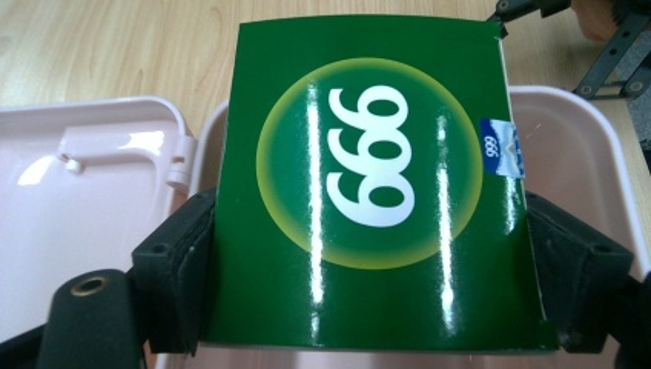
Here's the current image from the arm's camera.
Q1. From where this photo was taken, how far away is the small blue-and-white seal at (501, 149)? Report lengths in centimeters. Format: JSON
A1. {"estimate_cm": 7.3}

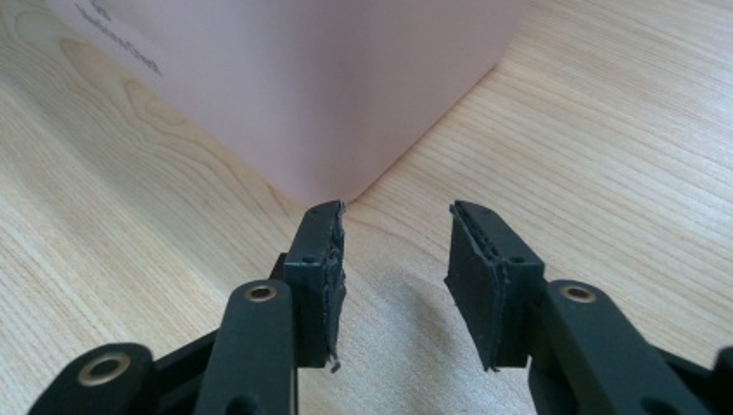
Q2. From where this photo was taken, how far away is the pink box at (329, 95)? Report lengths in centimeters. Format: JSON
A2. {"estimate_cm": 8.4}

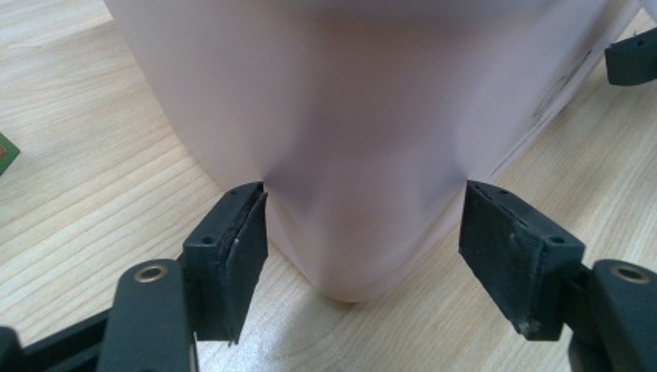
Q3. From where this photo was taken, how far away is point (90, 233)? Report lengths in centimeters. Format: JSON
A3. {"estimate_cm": 15.8}

